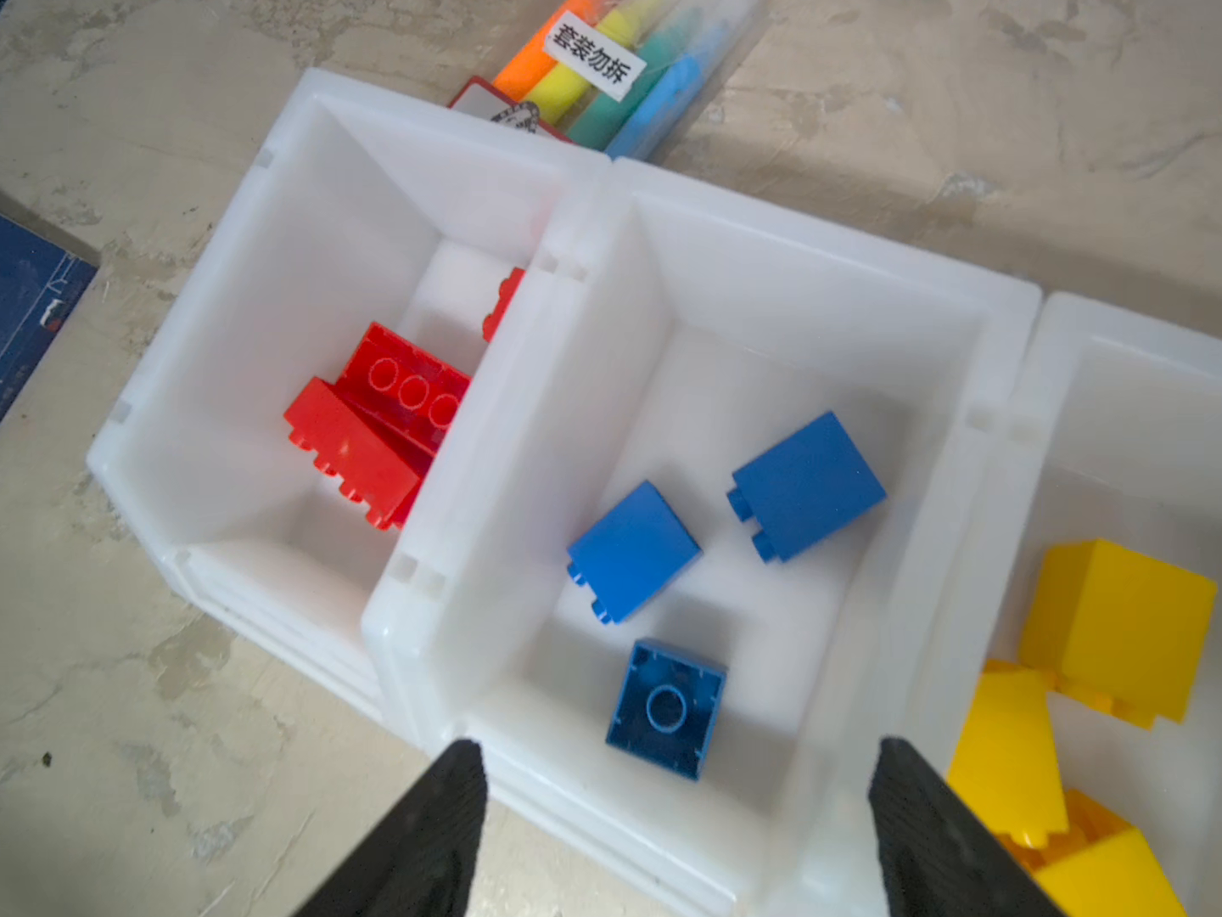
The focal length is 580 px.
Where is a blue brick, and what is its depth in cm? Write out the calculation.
Position in the image: (663, 724)
Endpoints: (621, 694), (714, 722)
Apparent size = √((714 − 621)² + (722 − 694)²) = 97 px
Physical size ≈ 3.2 cm
Distance from the camera = focal length × physical size ÷ apparent size = 580 × 3.2 ÷ 97 = 19.1 cm
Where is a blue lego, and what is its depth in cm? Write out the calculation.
Position in the image: (809, 484)
Endpoints: (757, 520), (859, 453)
Apparent size = √((859 − 757)² + (520 − 453)²) = 122 px
Physical size ≈ 3.8 cm
Distance from the camera = focal length × physical size ÷ apparent size = 580 × 3.8 ÷ 122 = 18.1 cm
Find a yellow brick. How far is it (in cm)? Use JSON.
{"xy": [1121, 611], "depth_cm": 16.1}
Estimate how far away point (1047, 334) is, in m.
0.137
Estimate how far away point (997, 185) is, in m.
0.231
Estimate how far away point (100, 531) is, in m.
0.267
